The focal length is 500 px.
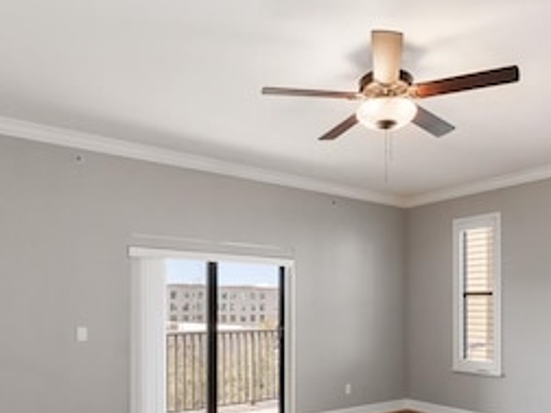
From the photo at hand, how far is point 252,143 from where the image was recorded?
4.70m

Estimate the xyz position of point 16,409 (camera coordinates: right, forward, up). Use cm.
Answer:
(-202, 388, -163)

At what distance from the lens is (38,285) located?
13.8 ft

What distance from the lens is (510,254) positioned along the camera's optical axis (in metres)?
5.35

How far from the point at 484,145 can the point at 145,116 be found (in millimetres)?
2894

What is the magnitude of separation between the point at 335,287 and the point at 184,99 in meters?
3.03

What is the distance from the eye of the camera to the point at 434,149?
15.5 ft

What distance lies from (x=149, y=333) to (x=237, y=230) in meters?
1.39

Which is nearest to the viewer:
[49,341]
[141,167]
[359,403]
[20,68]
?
[20,68]

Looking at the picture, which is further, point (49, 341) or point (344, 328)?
point (344, 328)

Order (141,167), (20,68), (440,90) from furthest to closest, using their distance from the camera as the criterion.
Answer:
(141,167) > (20,68) > (440,90)

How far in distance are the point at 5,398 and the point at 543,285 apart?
508 cm

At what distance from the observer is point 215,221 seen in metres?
5.16

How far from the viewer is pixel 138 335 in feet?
14.8

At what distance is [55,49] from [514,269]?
4650 mm

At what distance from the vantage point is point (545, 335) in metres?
4.85

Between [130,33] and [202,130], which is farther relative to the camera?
[202,130]

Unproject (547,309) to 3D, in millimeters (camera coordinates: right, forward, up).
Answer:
(2841, 4900, -1090)

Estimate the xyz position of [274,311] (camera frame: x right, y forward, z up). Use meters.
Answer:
(0.01, 5.70, -1.26)

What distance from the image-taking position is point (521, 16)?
8.79 ft

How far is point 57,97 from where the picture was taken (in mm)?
3873

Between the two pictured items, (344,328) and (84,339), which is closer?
(84,339)

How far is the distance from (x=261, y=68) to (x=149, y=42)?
2.14 feet
